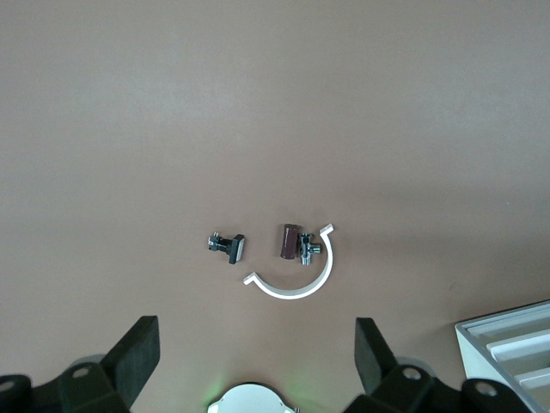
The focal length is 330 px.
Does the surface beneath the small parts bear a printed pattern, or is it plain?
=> The surface is plain, with no printed pattern.
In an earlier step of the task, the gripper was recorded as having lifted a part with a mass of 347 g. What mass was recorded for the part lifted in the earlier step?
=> The recorded mass was 347 g.
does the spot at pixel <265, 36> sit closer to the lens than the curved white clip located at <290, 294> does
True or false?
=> True
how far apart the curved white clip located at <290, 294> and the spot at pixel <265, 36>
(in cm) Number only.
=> 46.8
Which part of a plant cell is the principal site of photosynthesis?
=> The chloroplast
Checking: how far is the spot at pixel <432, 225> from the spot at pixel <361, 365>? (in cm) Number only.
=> 54.9
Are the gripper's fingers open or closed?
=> The gripper's fingers are open.
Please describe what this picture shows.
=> The picture shows a few small dark parts and a curved white piece on a plain beige surface, with black gripper fingers at the lower edge and part of a light grey compartmented object at the lower right.
